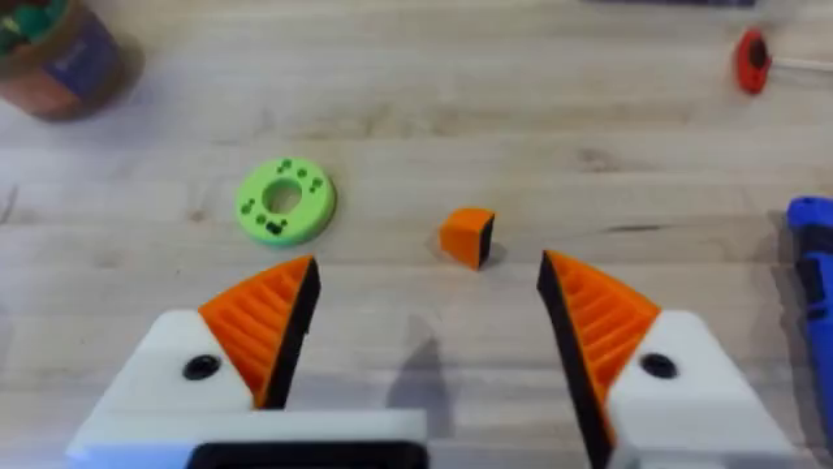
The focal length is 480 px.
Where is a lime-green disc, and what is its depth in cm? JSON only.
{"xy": [288, 175], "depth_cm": 44.6}
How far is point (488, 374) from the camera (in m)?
0.38
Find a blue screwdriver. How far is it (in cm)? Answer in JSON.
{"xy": [811, 209], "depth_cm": 39.1}
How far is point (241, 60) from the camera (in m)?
0.54
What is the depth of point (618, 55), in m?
0.50
